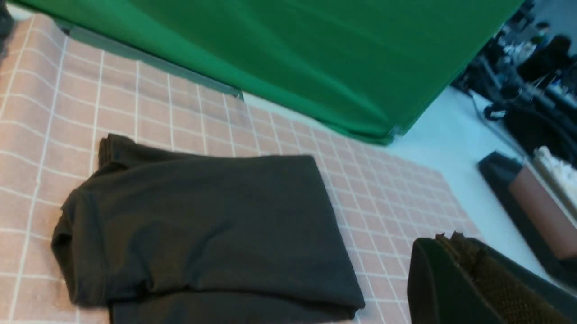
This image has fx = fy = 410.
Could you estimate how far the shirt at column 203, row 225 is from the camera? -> ~17.9 inches
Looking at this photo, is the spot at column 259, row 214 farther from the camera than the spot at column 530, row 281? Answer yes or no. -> yes
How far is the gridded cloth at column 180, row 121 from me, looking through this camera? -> ~22.3 inches
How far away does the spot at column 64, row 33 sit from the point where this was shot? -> ~21.4 inches
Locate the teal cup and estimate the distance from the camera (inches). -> This image doesn't seem to have a teal cup in it.
